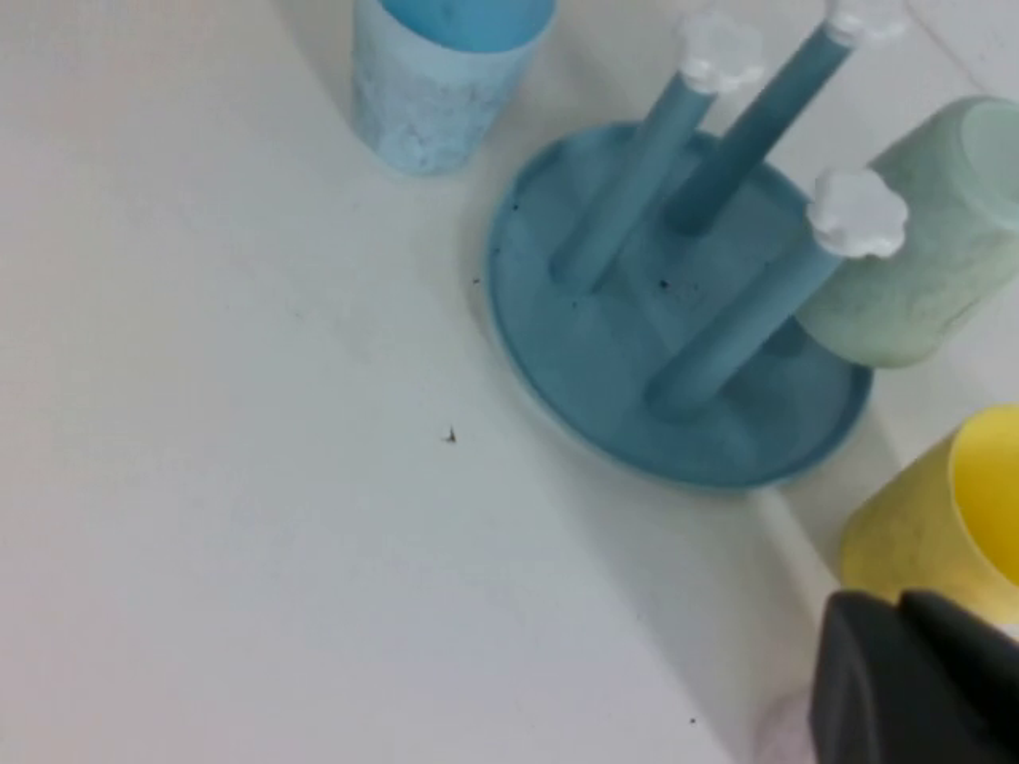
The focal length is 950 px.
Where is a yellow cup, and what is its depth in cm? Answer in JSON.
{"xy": [940, 529], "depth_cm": 32.2}
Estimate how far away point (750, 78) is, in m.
0.297
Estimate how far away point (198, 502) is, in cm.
33.0
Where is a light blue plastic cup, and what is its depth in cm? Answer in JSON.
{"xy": [440, 64], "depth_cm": 34.5}
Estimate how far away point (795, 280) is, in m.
0.310
